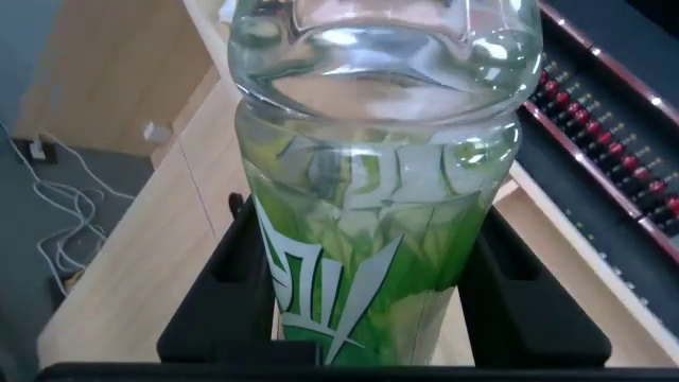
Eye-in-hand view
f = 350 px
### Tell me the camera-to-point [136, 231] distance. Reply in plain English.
619 millimetres from the camera.

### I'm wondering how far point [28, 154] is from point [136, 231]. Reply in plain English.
I'd say 985 millimetres.

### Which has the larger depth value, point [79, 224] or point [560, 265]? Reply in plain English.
Point [79, 224] is more distant.

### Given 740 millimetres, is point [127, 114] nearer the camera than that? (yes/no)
No

